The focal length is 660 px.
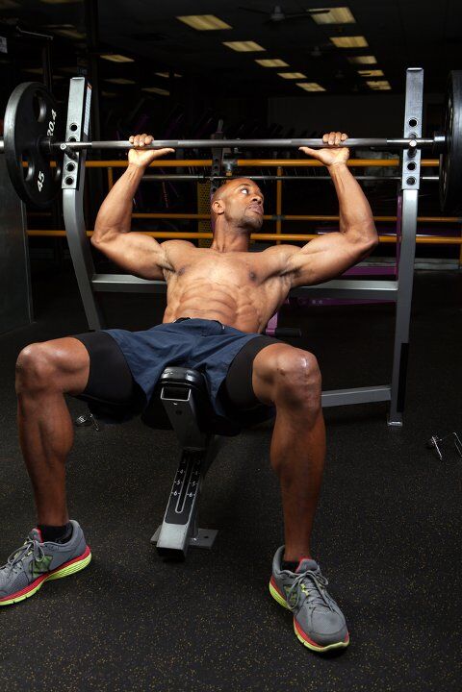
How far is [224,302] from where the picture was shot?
5.91ft

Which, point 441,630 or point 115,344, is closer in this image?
point 441,630

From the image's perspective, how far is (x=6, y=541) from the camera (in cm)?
159

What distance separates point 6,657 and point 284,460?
24.5 inches

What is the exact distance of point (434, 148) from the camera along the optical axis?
188 cm

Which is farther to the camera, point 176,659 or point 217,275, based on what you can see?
point 217,275

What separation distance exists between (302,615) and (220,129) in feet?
8.89

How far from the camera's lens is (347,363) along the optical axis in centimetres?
306

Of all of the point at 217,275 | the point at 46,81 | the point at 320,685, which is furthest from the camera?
the point at 46,81

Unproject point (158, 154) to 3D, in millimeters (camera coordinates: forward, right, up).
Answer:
(2004, -220, 581)

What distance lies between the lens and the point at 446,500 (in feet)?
5.89

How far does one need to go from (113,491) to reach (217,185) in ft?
4.86

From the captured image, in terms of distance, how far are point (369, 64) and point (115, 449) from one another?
36.4 feet

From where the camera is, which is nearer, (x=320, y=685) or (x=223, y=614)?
(x=320, y=685)

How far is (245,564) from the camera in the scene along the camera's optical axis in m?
1.51

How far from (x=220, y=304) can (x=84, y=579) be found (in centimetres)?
77

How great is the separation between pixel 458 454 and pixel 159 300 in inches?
112

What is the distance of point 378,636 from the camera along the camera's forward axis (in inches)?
49.3

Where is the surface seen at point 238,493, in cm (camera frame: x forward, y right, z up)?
(186, 2, -41)

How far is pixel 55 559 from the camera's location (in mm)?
1426

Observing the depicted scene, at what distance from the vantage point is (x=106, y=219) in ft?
6.40

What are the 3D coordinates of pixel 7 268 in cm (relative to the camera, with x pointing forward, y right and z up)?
(353, -119, 41)

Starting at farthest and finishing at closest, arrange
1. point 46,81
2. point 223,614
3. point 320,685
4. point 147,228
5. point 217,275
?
point 147,228 > point 46,81 > point 217,275 > point 223,614 > point 320,685
